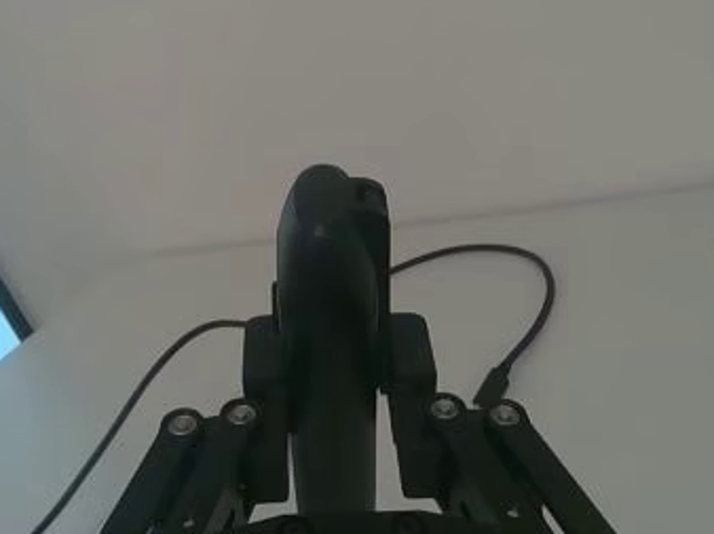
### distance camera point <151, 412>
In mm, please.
Roughly 620 mm.

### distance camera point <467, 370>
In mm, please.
Roughly 544 mm.

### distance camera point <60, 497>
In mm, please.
Roughly 564 mm.

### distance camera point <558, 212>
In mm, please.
Roughly 669 mm.

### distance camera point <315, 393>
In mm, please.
Roughly 163 mm.

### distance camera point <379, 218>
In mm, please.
Roughly 157 mm.

